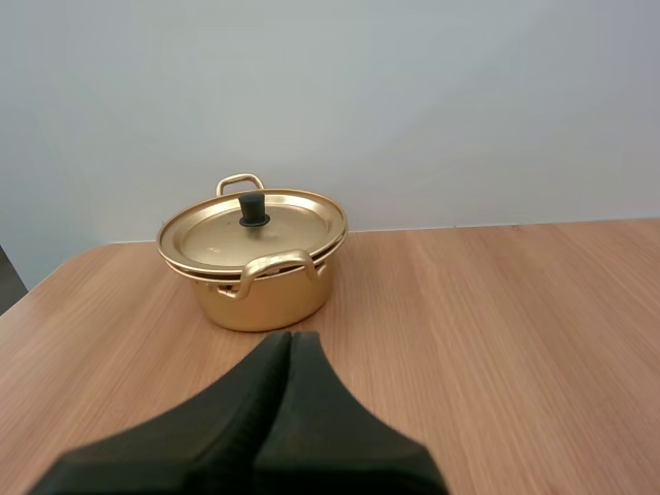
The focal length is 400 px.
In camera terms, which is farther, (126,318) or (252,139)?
(252,139)

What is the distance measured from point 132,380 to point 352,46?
14.26 inches

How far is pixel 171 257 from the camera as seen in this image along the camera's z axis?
1.016 ft

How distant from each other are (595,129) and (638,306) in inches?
8.08

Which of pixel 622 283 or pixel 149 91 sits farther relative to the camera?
pixel 149 91

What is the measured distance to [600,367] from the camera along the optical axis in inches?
11.47

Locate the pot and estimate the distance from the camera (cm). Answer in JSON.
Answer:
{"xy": [263, 294], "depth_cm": 31.8}

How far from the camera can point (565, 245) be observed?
0.445 meters

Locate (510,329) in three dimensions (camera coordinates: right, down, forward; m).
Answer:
(0.145, 0.069, 0.333)

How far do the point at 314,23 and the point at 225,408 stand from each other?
1.325 ft

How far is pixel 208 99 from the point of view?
1.406 feet

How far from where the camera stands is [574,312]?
345 millimetres

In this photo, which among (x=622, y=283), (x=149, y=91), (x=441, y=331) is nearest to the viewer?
(x=441, y=331)

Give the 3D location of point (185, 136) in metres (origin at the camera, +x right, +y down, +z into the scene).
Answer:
(-0.172, -0.124, 0.451)

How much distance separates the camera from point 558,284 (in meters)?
0.383

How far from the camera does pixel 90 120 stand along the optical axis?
441 millimetres

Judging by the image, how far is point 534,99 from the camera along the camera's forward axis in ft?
1.389

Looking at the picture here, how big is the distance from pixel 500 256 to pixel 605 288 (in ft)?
0.331
